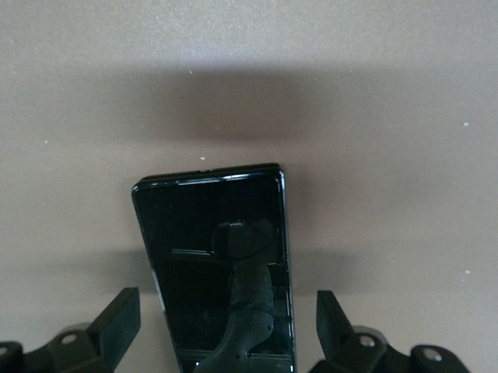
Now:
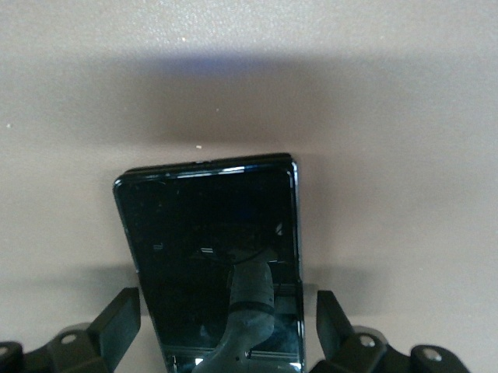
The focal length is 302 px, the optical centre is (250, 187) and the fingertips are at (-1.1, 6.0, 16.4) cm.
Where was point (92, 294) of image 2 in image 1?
[108, 278]
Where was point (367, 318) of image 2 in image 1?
[348, 298]
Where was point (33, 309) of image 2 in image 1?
[53, 291]
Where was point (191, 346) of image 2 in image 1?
[196, 334]
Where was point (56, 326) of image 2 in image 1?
[74, 306]
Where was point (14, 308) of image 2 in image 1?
[36, 289]
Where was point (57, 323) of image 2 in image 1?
[76, 304]
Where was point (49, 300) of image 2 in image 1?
[69, 282]
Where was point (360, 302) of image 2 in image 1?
[342, 284]
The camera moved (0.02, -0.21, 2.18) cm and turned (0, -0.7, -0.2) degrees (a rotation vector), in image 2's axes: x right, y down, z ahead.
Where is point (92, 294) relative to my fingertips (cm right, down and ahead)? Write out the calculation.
Same point in image 1: (108, 278)
Lens distortion: small
Corrected for the turn = (108, 278) rotated by (0, 0.7, 0.2) degrees = (112, 277)
Shift in x = 112 - 92 = 20 px
Pixels from centre = 112 - 250 = -138 px
Depth = (focal length * move right - pixels from centre * move ahead) / shift = (302 * 0.02 - (-138) * 2.18) / 20 = (6.04 - (-300.84)) / 20 = 306.88 / 20 = 15.3 cm
Right of the camera = (x - centre x) * depth / focal length = (92 - 250) * 15.3 / 302 = -8.0 cm
Down from the camera = (y - centre y) * depth / focal length = (294 - 187) * 15.3 / 302 = 5.4 cm
From the fingertips = (right, down, depth) - fingertips = (-8.0, 5.4, 15.3) - (-1.1, 6.0, 16.4) = (-6.9, -0.6, -1.1) cm
Between the fingers? no
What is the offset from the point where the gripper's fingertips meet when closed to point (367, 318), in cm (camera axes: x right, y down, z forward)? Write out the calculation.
Same point in image 1: (348, 298)
Lens distortion: small
Corrected for the turn = (348, 298) rotated by (0, 0.7, 0.2) degrees = (352, 299)
Shift in y = 299 - 318 = -19 px
Pixels from centre = 299 - 187 = 112 px
Depth = (focal length * move down - pixels from centre * move ahead) / shift = (302 * (-0.21) - 112 * 2.18) / (-19) = (-63.42 - 244.16) / (-19) = -307.58 / (-19) = 16.2 cm
Right of the camera = (x - centre x) * depth / focal length = (367 - 250) * 16.2 / 302 = 6.3 cm
Down from the camera = (y - centre y) * depth / focal length = (318 - 187) * 16.2 / 302 = 7.0 cm
From the fingertips = (right, down, depth) - fingertips = (6.3, 7.0, 16.2) - (-1.1, 6.0, 16.4) = (7.4, 1.0, -0.2) cm
Between the fingers? no
